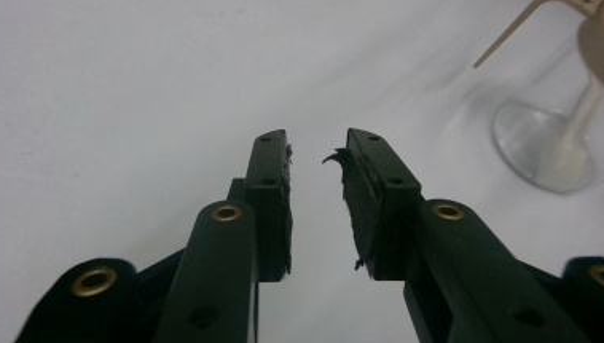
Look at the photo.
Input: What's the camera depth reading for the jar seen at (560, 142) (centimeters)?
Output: 24.9 cm
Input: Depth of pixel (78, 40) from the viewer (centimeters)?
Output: 22.8 cm
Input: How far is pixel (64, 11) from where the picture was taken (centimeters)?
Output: 23.8 cm
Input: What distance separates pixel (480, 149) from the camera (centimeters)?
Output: 23.7 cm
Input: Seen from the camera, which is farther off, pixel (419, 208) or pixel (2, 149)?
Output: pixel (2, 149)
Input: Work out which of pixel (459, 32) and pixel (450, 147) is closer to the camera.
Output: pixel (450, 147)
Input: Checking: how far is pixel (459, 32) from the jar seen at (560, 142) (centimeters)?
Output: 11.6 cm
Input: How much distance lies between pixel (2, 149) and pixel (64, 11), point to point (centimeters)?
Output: 11.4 cm
